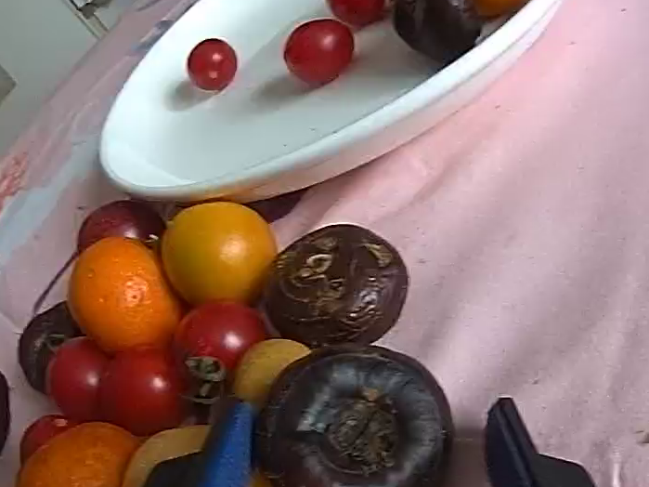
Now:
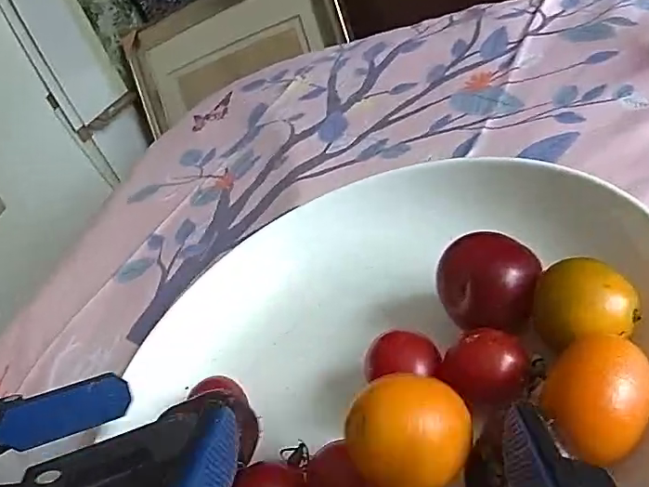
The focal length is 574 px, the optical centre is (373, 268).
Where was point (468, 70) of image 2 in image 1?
out of view
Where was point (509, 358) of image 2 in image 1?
out of view
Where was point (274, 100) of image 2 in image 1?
out of view
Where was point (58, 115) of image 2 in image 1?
out of view
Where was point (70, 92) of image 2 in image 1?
out of view
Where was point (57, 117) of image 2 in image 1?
out of view
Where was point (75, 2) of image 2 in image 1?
out of view
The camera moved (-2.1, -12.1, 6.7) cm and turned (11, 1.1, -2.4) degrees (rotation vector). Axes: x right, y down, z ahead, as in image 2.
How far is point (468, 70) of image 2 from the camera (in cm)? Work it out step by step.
Match in image 1: out of view, so can't triangulate
Depth by eye ≈ 44.0 cm
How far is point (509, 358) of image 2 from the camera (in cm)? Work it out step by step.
Match in image 1: out of view, so can't triangulate
Depth by eye ≈ 18.7 cm
